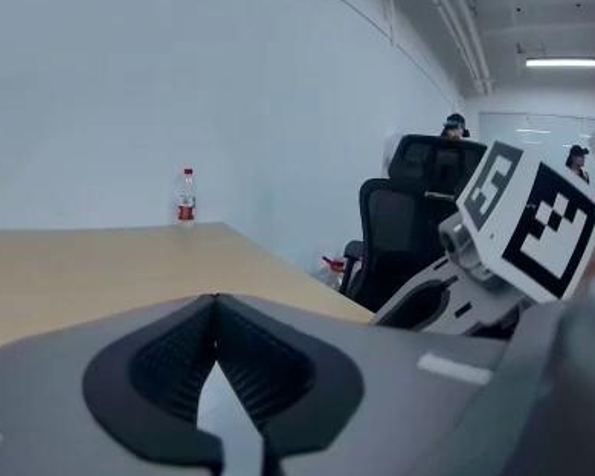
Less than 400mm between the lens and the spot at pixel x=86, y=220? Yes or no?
no
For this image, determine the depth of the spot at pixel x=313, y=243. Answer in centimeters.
145.1cm
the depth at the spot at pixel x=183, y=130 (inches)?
27.8in
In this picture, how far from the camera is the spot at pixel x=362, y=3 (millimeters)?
1262mm
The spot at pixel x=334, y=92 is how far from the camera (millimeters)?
1236mm
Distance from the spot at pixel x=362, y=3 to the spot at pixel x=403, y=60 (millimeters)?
754mm
